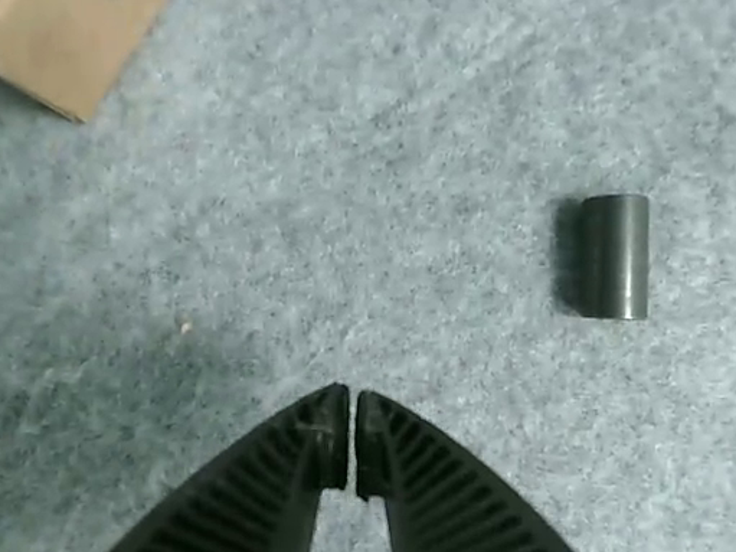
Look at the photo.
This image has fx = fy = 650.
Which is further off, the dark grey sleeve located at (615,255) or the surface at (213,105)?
The surface at (213,105).

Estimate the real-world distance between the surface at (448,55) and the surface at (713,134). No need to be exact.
Around 3 inches.

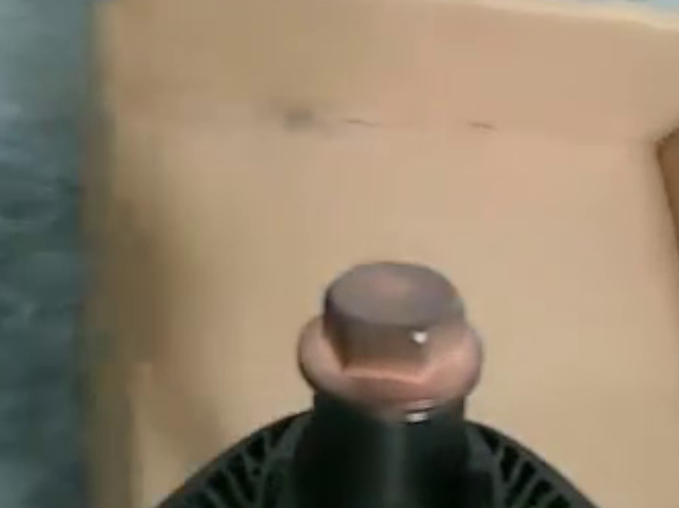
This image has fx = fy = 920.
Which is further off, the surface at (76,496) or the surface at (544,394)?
The surface at (544,394).

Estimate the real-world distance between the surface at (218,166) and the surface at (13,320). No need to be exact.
Around 2 inches.

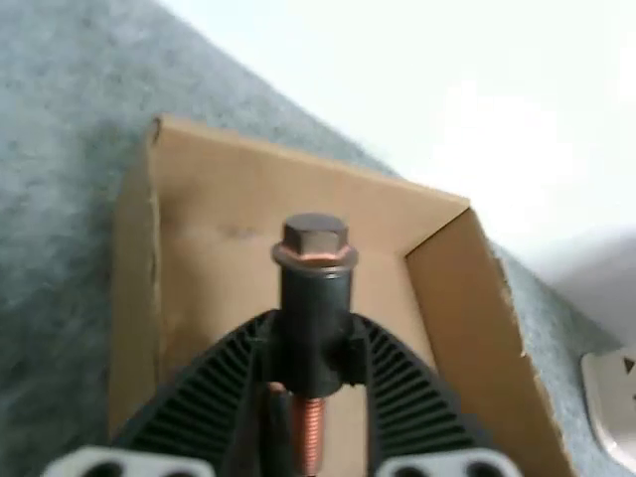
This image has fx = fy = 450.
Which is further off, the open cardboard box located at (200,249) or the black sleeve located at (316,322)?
The open cardboard box.

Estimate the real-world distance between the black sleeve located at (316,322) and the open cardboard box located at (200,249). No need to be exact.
Around 4 inches.

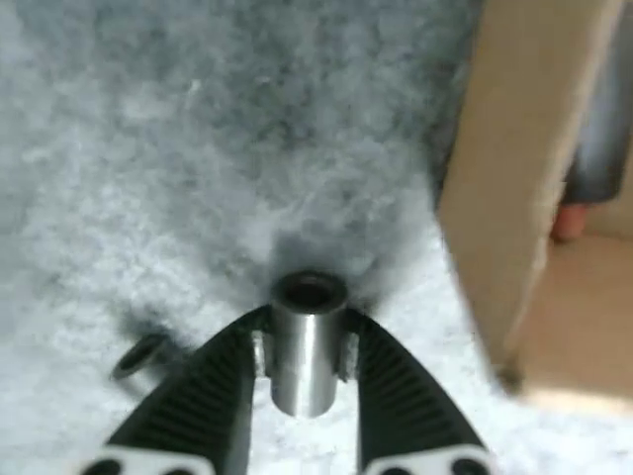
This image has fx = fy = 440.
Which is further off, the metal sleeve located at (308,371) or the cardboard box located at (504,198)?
The metal sleeve.

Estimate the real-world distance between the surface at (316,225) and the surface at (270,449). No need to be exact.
Around 3 inches.

